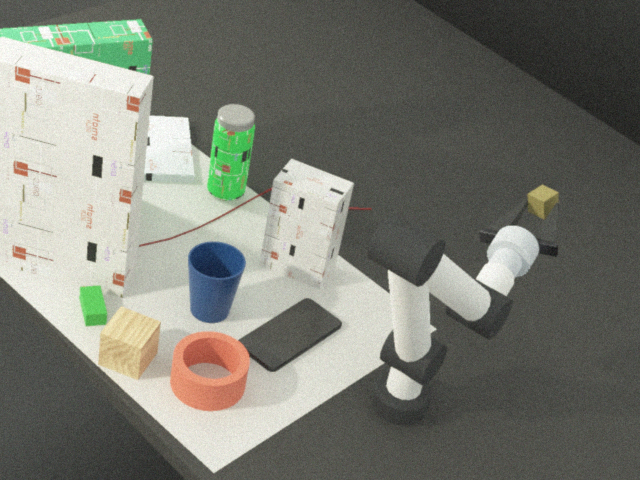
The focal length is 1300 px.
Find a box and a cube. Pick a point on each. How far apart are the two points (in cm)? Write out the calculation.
Box: pixel (305, 223), depth ~ 185.8 cm
Cube: pixel (542, 201), depth ~ 185.7 cm
Offset across the image ~ 34.0 cm
Depth offset = 185.8 - 185.7 = 0.1 cm
Total distance = sqrt(offset across the image**2 + depth offset**2) = sqrt(34.0**2 + 0.1**2) = 34.0 cm
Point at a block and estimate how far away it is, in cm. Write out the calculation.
Pixel: (93, 305)
Opposite edges: (81, 308), (104, 303)
Apparent size = sqrt((104 - 81)**2 + (308 - 303)**2) = 24 px
True size ~ 3.3 cm
Depth = focal length * true size / apparent size = 1300 * 3.3 / 24 = 178.8 cm
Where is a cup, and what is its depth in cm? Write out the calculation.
Pixel: (212, 291)
Opposite edges: (217, 241), (217, 322)
Apparent size = 322 - 241 = 81 px
True size ~ 11.3 cm
Depth = focal length * true size / apparent size = 1300 * 11.3 / 81 = 181.4 cm
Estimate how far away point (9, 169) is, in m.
1.737
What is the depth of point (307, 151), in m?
2.184
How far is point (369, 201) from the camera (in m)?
2.104
